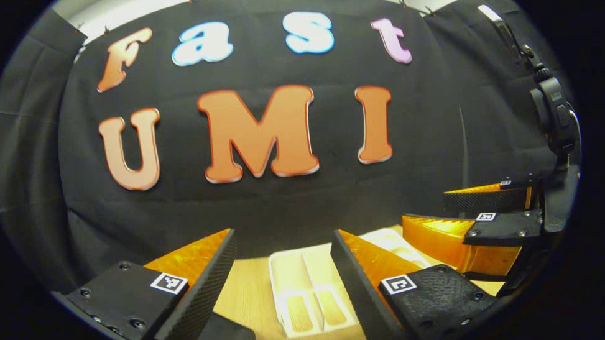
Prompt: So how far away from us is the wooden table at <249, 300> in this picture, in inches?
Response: 17.4

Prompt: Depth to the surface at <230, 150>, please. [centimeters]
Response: 58.2

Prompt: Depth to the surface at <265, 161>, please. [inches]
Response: 24.0

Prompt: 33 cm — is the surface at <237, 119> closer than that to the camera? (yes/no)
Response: no

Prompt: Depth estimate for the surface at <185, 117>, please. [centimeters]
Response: 53.5

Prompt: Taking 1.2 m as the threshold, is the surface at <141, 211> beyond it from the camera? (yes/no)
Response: no

